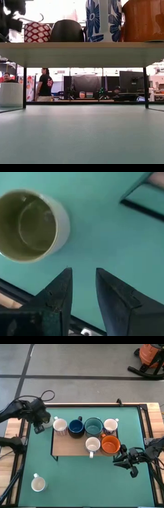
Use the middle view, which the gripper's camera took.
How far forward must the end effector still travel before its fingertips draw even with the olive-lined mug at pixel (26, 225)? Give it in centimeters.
18.2
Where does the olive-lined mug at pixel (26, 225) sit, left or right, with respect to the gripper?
left
